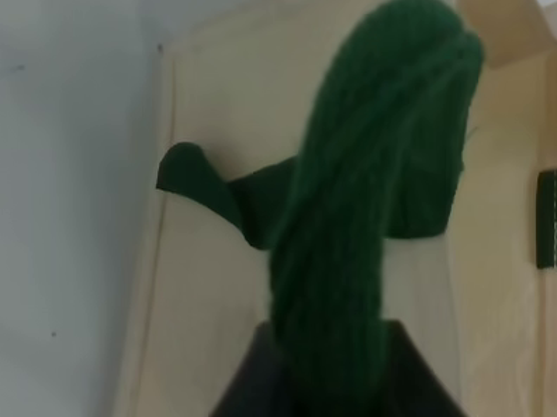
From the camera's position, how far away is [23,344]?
0.465m

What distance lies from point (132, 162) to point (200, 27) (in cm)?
8.6

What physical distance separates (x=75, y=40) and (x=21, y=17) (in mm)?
34

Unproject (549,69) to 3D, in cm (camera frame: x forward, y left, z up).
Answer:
(47.0, -15.0, 7.7)

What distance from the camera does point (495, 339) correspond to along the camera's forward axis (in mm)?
447

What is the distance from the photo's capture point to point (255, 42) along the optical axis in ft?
1.538

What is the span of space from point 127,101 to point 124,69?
0.063ft

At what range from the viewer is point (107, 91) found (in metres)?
0.484

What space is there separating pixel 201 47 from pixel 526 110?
7.26 inches

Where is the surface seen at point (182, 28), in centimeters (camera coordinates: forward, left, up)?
(48.8, 5.5, 10.3)

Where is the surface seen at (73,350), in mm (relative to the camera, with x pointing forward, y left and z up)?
(463, 108, -75)

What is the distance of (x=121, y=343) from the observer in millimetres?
462

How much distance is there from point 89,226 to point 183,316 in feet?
0.249

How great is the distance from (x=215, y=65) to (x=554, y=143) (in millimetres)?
190

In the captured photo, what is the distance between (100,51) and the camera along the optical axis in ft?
1.602

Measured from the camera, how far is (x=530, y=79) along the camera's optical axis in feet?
1.538

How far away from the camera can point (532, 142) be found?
0.463m

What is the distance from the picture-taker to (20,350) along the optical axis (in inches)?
18.28
